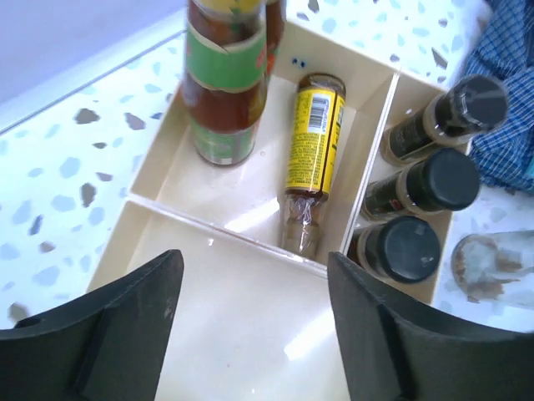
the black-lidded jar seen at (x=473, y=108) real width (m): 0.04
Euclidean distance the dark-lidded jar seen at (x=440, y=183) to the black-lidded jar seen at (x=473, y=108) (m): 0.06
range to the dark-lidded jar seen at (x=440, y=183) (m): 0.20
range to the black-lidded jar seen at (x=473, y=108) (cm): 21
